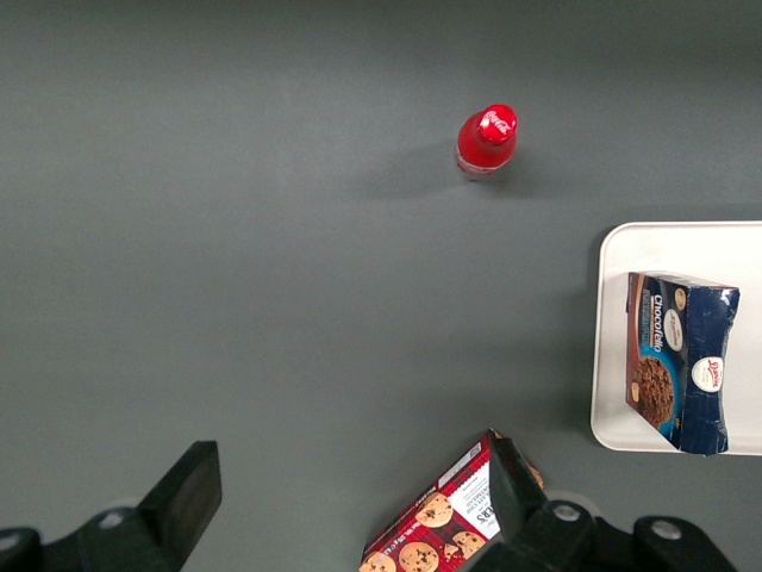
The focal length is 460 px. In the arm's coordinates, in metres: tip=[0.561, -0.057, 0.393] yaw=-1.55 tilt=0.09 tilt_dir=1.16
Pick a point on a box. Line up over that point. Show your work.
Box: at (680, 378)
Spot straight below the gripper: (400, 293)
Gap right in the image: about 0.254 m
Gap up in the image: about -0.057 m
Image right, in the arm's axes = (cos(yaw), sin(yaw)) = (cos(-1.55), sin(-1.55)) = (0.021, -1.000)
Image up, in the arm's axes = (-sin(yaw), cos(yaw)) = (1.000, 0.021)
Move = gap right * image right + gap up * image up = 0.254 * (0.021, -1.000) + (-0.057) * (1.000, 0.021) = (-0.052, -0.255) m
New position = tip + move = (0.561, -0.057) + (-0.052, -0.255) = (0.509, -0.312) m
Distance to move = sqrt((-0.052)^2 + (-0.255)^2) = 0.260 m
Lined up already (within 0.02 m)? 0.260 >= 0.02, so no
